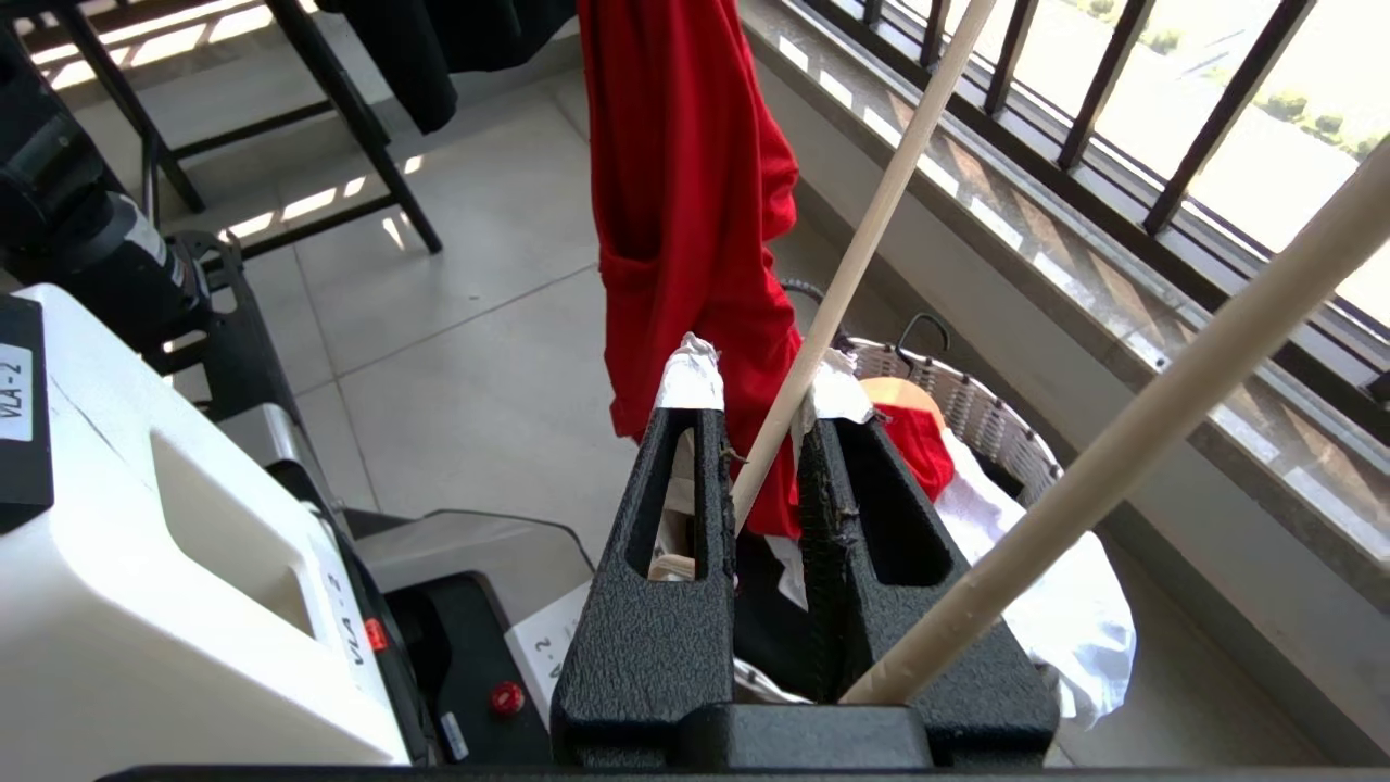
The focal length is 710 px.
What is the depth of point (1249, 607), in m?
0.773
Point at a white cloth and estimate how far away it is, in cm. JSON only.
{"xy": [1069, 617], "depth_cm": 52.0}
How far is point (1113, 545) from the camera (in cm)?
92.1
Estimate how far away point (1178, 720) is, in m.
0.801
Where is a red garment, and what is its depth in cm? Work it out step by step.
Location: (914, 432)
Opposite edges: (899, 407), (947, 484)
Size in the image = √((947 − 899)² + (484 − 407)²) = 91 px
Real size ≈ 8.1 cm
Depth = focal length × real size ÷ size in the image = 710 × 8.1 ÷ 91 = 63.2 cm
